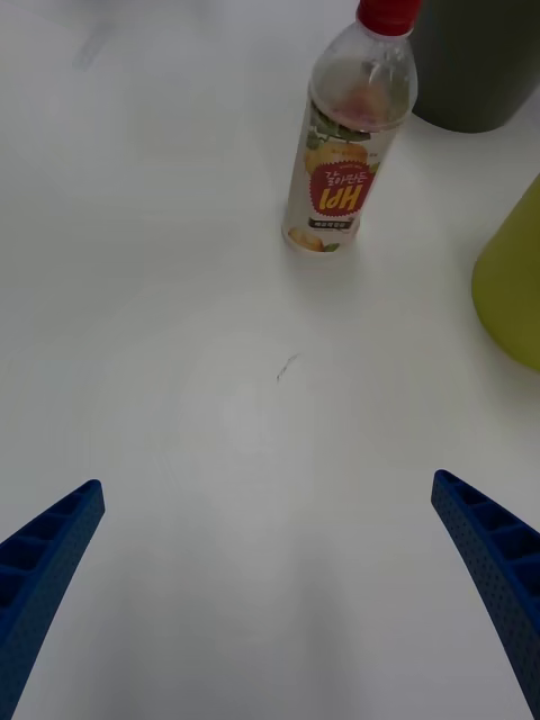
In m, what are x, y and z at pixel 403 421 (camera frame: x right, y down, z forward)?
(0.110, 0.046, 0.353)

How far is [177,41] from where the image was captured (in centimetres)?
48.0

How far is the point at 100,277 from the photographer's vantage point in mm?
365

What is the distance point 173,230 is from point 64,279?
0.102 m

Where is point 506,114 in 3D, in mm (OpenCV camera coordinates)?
(258, -266, 466)

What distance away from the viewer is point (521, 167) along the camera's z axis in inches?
18.31

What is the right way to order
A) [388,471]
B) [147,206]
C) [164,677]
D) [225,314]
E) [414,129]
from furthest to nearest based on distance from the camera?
[414,129] > [147,206] > [225,314] > [388,471] > [164,677]

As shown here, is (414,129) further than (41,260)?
Yes

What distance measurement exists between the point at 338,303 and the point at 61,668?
325mm

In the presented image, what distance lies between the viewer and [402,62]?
0.248 meters

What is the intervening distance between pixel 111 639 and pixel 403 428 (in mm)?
251

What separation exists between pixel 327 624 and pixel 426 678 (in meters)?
0.074

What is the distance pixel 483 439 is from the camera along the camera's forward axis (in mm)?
355

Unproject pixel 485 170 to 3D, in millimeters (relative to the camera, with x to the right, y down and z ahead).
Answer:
(231, -203, 460)

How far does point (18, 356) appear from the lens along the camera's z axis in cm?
33.2

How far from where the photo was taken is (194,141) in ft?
1.416

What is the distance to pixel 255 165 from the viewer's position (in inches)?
16.90

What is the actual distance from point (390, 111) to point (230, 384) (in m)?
0.212

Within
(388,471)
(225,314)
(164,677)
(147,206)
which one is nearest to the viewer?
(164,677)

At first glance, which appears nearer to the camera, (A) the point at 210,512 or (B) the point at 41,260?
(A) the point at 210,512

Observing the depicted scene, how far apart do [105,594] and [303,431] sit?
0.174 meters

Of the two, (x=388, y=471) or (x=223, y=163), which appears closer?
(x=388, y=471)

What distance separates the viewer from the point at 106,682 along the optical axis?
0.265 metres
